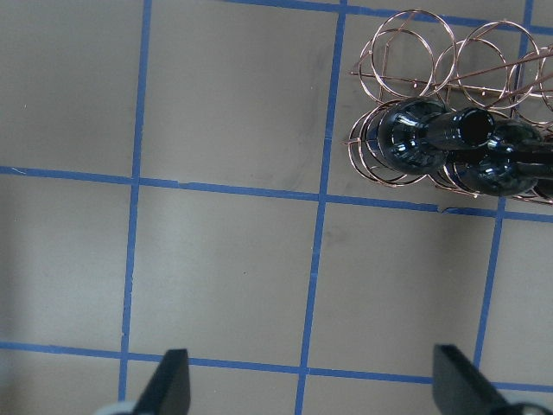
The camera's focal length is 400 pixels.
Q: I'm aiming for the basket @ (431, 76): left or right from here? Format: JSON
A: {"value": "right"}
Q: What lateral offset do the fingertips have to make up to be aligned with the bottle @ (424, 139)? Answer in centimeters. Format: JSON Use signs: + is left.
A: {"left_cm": -10.5}
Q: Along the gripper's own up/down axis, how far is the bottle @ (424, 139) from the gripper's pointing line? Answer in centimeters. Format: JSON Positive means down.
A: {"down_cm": -9.3}
